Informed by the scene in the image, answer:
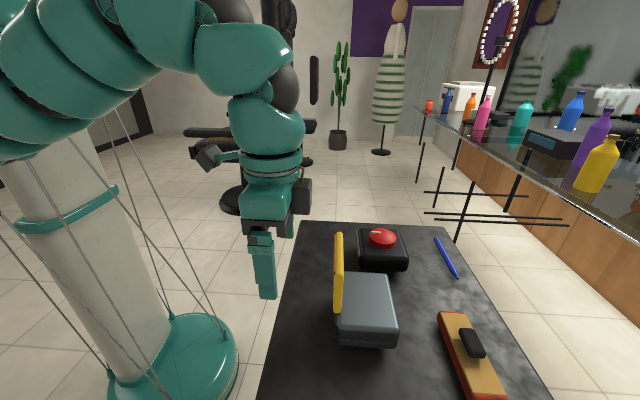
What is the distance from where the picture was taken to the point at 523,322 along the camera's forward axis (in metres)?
1.617

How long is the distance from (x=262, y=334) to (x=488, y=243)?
6.855 ft

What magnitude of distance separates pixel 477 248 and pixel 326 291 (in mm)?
2184

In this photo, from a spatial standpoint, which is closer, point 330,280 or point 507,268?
point 330,280

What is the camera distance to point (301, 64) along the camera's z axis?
4814 millimetres

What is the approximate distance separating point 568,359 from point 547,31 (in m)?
2.638

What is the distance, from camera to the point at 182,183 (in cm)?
338.8

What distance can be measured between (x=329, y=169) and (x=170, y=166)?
2.444m

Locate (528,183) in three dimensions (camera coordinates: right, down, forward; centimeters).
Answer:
(207.6, -16.4, 254.5)

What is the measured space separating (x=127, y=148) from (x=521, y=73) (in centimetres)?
598.4

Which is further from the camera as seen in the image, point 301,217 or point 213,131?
point 301,217

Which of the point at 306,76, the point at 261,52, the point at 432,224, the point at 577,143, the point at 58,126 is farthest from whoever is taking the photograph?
the point at 306,76

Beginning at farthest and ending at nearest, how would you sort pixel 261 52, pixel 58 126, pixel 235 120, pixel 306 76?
pixel 306 76, pixel 58 126, pixel 235 120, pixel 261 52

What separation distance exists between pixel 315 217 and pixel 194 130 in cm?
137.3

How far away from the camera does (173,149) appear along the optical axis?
469.3cm

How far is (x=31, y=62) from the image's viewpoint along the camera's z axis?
0.211m

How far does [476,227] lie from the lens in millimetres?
2565

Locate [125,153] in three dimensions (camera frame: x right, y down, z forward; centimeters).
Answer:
(-338.5, -80.9, 445.0)

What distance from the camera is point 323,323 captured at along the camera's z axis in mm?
520

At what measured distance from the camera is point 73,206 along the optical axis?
0.773 meters

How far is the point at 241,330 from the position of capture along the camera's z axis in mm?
1541

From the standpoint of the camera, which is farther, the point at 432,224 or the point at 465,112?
the point at 432,224

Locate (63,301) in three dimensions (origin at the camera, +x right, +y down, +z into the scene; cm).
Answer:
(-171.2, 67.7, 170.6)
